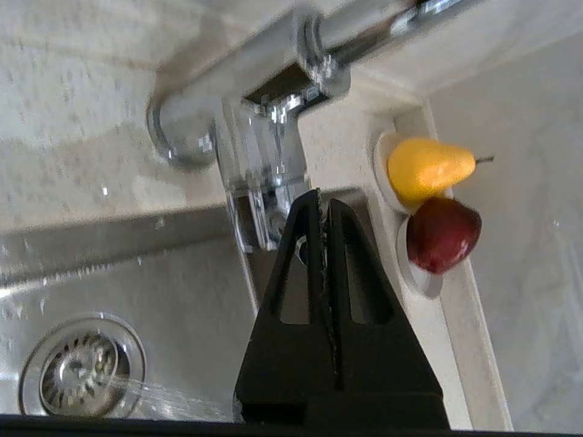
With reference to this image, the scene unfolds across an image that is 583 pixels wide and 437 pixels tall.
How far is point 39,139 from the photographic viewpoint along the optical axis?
0.600ft

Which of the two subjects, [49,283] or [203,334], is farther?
[203,334]

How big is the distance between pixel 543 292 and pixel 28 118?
20.97 inches

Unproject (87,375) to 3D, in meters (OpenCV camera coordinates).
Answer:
(-0.200, 0.154, 0.375)

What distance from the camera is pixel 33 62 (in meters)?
0.189

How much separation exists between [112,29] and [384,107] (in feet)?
1.175

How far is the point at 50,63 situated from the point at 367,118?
0.355 meters

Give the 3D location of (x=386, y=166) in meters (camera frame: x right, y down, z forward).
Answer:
(0.114, -0.063, 0.478)

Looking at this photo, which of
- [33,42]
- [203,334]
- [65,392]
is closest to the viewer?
[33,42]

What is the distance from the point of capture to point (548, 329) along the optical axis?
475 millimetres

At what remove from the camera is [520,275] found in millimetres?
485

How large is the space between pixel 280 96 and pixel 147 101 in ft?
0.294

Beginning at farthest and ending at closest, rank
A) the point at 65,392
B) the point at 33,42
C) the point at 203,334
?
the point at 203,334, the point at 65,392, the point at 33,42

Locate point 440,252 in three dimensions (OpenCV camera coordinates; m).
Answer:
(0.166, 0.038, 0.442)

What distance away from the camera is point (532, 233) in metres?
0.473

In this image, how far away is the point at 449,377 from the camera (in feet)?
1.663

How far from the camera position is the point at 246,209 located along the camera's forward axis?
0.218m

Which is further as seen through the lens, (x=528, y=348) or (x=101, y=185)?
(x=528, y=348)

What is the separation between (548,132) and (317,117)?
0.895 feet

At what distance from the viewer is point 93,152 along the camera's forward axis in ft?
0.666

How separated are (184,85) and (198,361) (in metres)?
0.351

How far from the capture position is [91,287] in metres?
0.395

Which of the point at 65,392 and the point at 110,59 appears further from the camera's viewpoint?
the point at 65,392
